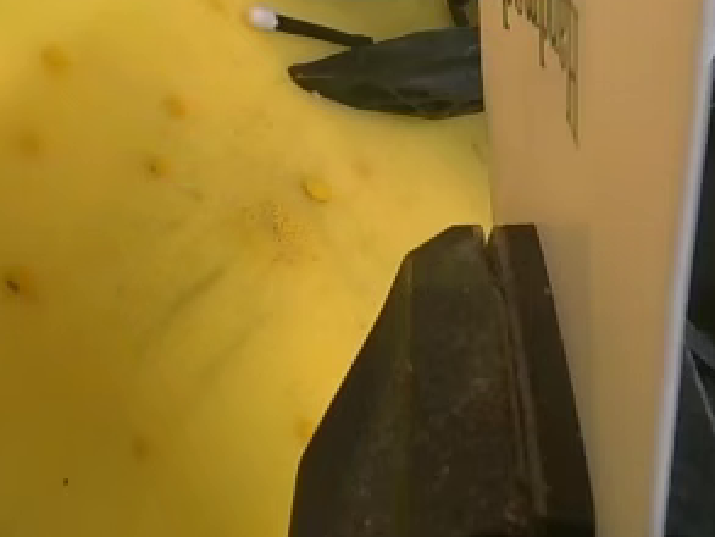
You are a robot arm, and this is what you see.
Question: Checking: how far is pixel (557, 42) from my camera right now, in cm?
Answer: 6.7 cm

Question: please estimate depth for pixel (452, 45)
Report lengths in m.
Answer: 0.224 m

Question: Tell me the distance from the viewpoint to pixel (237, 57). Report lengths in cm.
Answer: 19.7 cm

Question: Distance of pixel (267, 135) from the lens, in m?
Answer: 0.195 m

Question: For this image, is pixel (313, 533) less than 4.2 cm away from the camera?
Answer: No

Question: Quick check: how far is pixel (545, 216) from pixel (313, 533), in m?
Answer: 0.029 m

